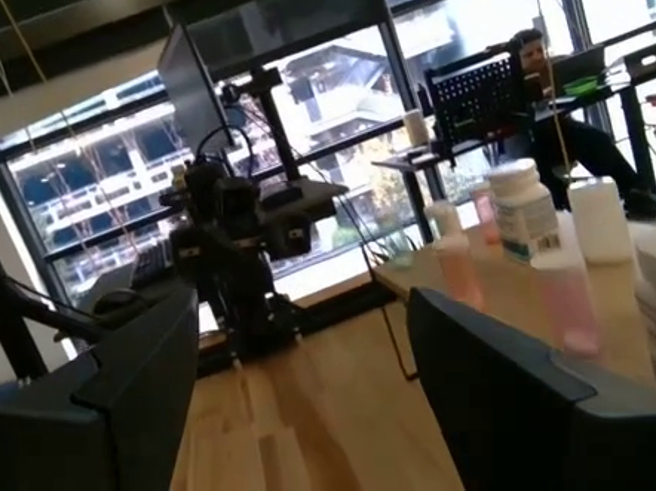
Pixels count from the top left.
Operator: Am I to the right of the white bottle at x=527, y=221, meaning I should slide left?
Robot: No.
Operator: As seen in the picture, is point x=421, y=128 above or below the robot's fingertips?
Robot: Point x=421, y=128 appears above the robot's fingertips in the picture.
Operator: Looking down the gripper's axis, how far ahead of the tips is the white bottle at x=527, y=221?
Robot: Still 27.8 cm.
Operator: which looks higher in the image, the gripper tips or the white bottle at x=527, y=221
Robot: The white bottle at x=527, y=221 is higher in the image.
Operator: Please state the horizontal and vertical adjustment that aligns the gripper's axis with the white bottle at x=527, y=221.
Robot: Move 20.7 cm right and 8.1 cm down.
